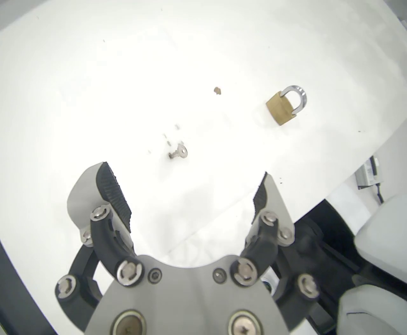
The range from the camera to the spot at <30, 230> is 0.204 m.
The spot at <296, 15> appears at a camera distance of 0.269 m.
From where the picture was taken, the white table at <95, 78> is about 0.232 m away.
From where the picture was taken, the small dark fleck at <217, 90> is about 0.244 m away.
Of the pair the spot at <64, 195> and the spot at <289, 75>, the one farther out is the spot at <289, 75>.
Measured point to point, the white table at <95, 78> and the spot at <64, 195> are 0.186 m apart.
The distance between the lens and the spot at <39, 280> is 0.198 m.
